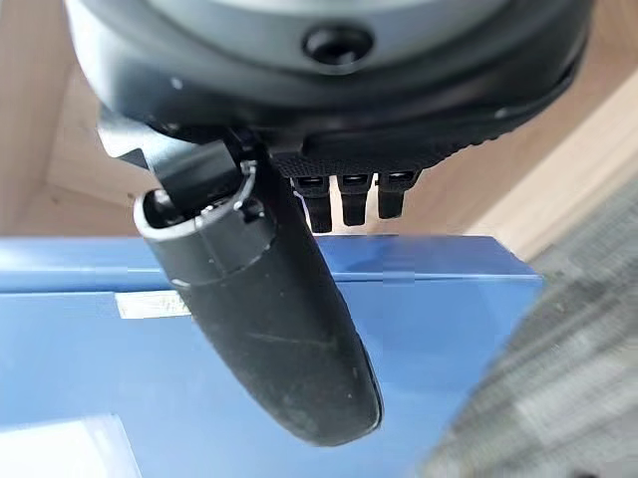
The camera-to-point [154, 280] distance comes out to 0.09 meters.
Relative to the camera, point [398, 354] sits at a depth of 0.13 meters.
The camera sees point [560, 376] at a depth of 0.53 meters.
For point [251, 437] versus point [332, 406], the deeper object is point [251, 437].
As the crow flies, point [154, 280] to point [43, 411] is 0.08 meters.
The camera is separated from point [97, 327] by 0.10 meters.
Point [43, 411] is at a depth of 0.11 meters.
